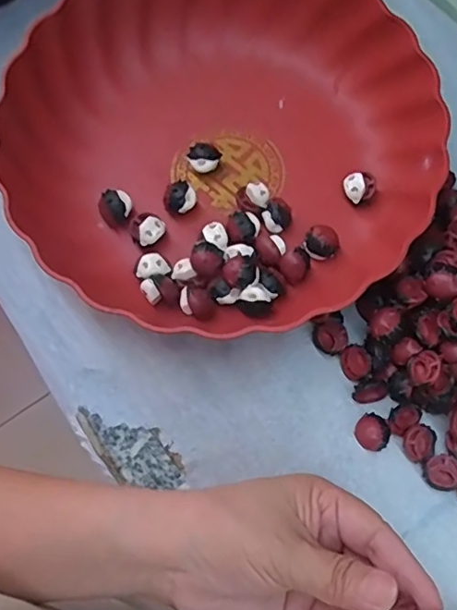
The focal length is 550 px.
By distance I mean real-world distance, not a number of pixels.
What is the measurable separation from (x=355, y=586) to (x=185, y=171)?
26.0 cm

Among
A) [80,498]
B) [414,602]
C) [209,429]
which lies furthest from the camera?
[209,429]

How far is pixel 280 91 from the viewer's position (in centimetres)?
37.7

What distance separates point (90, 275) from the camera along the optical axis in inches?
12.65

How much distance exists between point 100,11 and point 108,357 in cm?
21.7

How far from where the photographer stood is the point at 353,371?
0.301 meters

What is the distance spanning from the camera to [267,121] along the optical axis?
0.370 m

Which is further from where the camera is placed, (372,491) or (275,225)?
(275,225)

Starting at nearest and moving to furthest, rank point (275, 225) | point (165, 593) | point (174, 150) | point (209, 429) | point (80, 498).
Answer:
point (165, 593) → point (80, 498) → point (209, 429) → point (275, 225) → point (174, 150)

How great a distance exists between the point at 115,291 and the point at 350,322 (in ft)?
0.452

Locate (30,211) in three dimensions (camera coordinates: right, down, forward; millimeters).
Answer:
(-106, -49, 313)

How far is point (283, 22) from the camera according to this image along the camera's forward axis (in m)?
0.375

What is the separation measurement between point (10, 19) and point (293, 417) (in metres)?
0.342

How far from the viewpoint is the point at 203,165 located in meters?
0.349

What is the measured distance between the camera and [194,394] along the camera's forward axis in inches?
12.05

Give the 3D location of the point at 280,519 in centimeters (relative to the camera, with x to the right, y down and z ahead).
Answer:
(2.2, 9.3, 22.7)

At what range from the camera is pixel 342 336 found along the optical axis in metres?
0.306

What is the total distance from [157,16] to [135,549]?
328 mm

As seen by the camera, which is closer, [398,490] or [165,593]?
[165,593]

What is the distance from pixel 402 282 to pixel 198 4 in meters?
0.231

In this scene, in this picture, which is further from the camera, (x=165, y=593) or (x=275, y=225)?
(x=275, y=225)

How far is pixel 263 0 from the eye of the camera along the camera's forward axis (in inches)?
14.71

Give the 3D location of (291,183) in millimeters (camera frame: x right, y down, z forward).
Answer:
(40, -76, 352)
